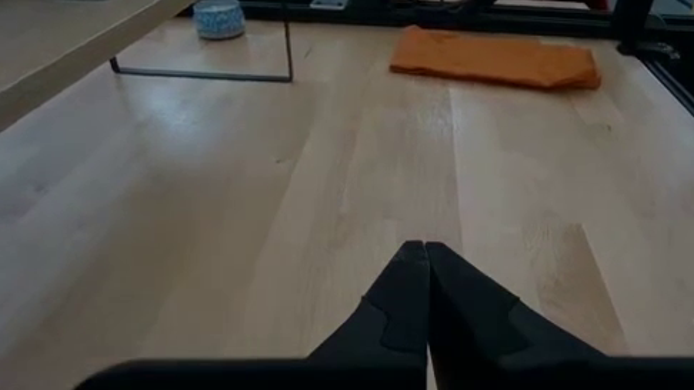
<question>Distance of pixel [212, 159] from the lens?
(a) 1029 millimeters
(b) 388 millimeters
(c) 632 millimeters</question>
<answer>(b) 388 millimeters</answer>
<question>Tell me if the small round tin at [219, 20] is nearer to the camera than 400 millimeters.
(a) Yes
(b) No</question>
<answer>(b) No</answer>
<question>Compared with pixel [127, 157], is pixel [290, 80] farther from the camera?
(a) Yes
(b) No</question>
<answer>(a) Yes</answer>
<question>How much farther than pixel [591, 250] is pixel [506, 5] from the camera?
(a) 357 millimeters
(b) 204 millimeters</question>
<answer>(a) 357 millimeters</answer>
<question>Which one's further back, pixel [386, 42] or pixel [129, 117]?
(a) pixel [129, 117]
(b) pixel [386, 42]</question>
<answer>(b) pixel [386, 42]</answer>
<question>Distance between pixel [290, 80] and the small round tin at [219, 20] please
(a) 97 millimeters
(b) 168 millimeters
(c) 56 millimeters
(d) 33 millimeters</question>
<answer>(b) 168 millimeters</answer>
